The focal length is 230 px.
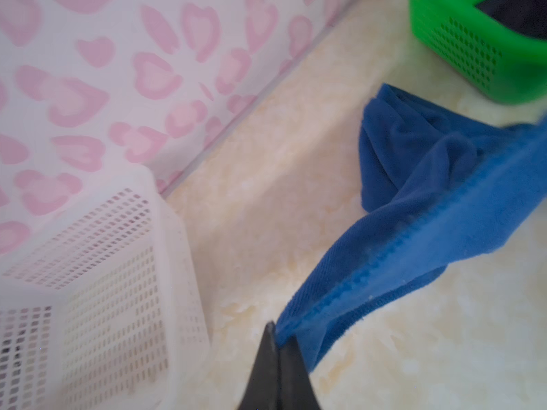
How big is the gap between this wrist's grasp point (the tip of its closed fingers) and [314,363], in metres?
0.02

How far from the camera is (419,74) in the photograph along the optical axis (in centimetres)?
31.2

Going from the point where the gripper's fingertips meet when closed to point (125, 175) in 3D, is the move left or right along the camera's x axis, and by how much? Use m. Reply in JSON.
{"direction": "left", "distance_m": 0.193}

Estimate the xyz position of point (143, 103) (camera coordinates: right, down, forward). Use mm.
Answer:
(-188, -138, 335)

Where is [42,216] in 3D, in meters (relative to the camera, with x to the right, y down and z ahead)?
(-0.347, 0.017, 0.351)

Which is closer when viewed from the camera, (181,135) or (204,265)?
(204,265)

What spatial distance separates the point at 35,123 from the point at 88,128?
51mm

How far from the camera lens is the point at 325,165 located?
0.32 metres

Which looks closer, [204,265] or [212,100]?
[204,265]

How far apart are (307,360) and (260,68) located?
1.398 feet

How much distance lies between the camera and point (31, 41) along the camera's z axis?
0.24m

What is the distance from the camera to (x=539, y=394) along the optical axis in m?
0.18

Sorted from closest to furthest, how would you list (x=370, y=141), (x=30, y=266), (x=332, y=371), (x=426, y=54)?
(x=332, y=371)
(x=370, y=141)
(x=426, y=54)
(x=30, y=266)

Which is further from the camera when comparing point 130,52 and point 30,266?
point 30,266

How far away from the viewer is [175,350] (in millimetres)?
197

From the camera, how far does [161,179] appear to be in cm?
43.0

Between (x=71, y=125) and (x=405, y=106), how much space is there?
42.5cm

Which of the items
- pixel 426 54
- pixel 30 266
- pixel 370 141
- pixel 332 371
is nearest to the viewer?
pixel 332 371

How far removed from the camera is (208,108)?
1.308 feet

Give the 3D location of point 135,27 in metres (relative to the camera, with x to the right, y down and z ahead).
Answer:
(-0.167, -0.202, 0.281)

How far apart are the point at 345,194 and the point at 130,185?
0.936 ft

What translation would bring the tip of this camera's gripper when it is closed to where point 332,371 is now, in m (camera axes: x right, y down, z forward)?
(0.061, 0.112, 0.145)

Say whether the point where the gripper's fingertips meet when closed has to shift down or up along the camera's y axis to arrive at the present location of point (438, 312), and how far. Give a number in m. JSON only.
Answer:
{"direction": "down", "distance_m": 0.049}

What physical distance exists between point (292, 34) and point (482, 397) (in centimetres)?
50.5

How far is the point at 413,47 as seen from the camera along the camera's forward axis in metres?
0.33

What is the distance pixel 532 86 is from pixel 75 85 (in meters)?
0.50

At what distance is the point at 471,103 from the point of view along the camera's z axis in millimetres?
274
